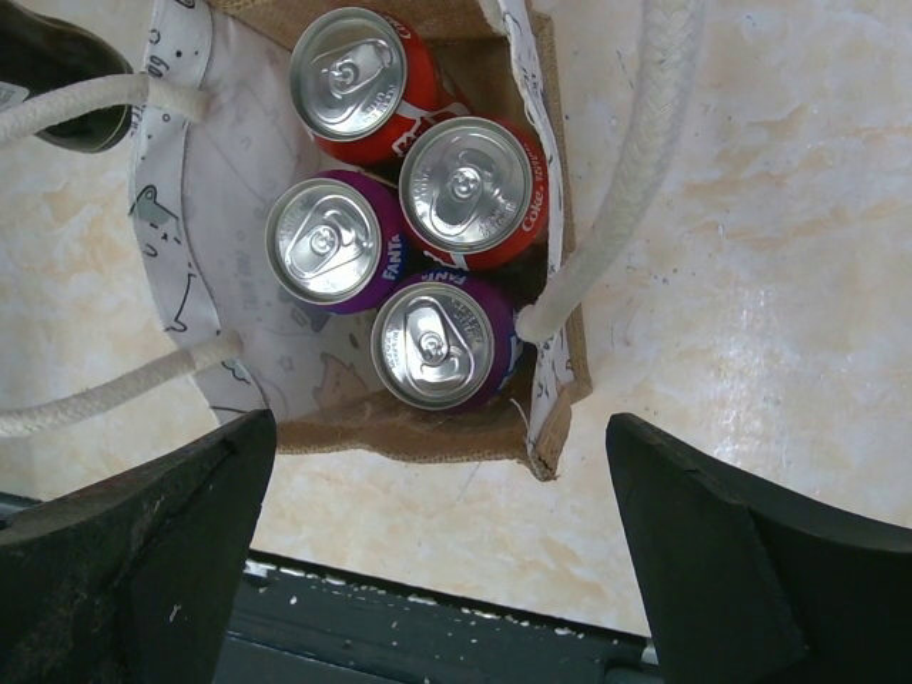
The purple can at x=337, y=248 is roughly 2.4 inches across.
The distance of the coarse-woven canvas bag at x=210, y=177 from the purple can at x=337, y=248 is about 3.1 inches.
